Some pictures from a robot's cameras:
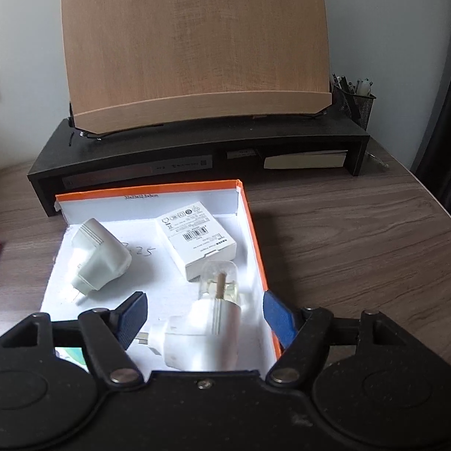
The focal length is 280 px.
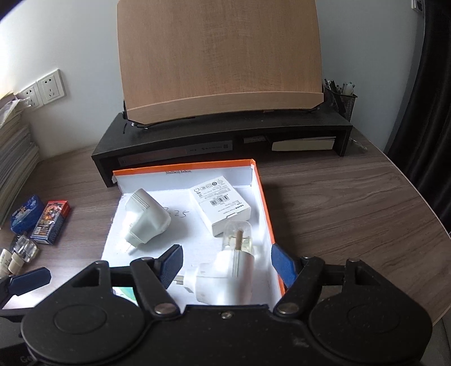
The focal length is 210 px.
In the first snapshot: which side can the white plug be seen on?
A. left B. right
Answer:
A. left
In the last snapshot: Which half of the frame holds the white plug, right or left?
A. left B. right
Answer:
A. left
